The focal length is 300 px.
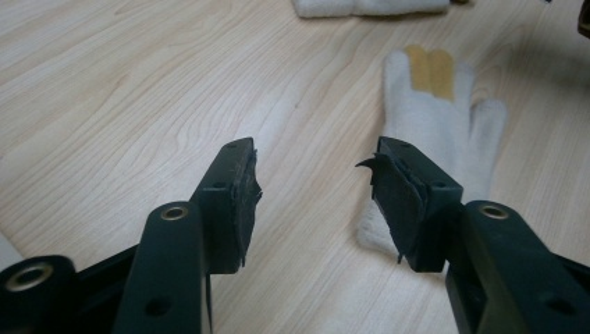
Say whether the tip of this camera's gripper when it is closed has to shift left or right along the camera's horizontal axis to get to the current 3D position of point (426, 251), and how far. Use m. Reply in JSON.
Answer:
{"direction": "right", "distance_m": 0.026}

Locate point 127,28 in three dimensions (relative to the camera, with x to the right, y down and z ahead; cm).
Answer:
(-14.6, -12.0, 26.0)

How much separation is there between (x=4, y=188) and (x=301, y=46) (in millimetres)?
239

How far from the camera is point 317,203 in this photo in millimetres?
206

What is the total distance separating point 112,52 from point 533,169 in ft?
1.160

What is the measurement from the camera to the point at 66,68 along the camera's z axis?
23.4cm

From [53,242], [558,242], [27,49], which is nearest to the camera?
[53,242]

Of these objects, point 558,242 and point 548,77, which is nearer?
point 558,242

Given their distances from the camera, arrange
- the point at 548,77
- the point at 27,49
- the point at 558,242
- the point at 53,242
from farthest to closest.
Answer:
the point at 548,77 > the point at 27,49 > the point at 558,242 > the point at 53,242

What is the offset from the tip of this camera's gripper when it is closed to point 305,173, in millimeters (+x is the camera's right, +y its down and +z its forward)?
(-3, 2, 104)

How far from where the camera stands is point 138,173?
20.3 centimetres

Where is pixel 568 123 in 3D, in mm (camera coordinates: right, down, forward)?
(241, -39, 264)

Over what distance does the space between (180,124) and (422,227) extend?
19.2cm

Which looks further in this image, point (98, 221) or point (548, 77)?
point (548, 77)

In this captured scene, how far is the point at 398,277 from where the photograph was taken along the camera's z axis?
19.0 centimetres

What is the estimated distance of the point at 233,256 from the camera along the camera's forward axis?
0.269 ft

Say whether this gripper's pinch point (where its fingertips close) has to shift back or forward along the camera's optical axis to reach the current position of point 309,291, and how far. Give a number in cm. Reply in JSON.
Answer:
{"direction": "forward", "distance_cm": 6.9}

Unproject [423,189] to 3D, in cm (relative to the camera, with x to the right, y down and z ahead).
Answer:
(3.4, 0.6, 7.9)

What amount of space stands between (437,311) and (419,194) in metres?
0.142

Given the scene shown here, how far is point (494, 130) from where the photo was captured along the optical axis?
239mm

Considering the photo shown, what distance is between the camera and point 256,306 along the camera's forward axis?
0.572 feet

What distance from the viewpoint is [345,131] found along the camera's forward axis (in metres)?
0.234

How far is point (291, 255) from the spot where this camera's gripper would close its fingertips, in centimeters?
9.5

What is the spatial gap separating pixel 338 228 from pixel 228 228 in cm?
13.1

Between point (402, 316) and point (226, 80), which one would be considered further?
point (226, 80)

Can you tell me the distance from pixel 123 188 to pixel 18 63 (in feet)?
0.468

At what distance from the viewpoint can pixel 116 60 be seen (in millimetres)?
243
